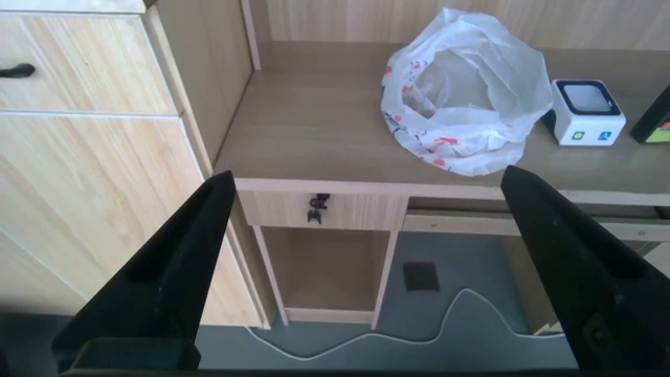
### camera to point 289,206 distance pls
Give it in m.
0.589 meters

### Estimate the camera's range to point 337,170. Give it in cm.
54.8 centimeters

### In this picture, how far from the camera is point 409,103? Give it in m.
0.613 meters

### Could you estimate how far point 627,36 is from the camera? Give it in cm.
79.4 centimeters

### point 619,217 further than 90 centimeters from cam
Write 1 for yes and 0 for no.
0

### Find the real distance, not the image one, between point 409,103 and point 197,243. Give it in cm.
57.3 centimeters

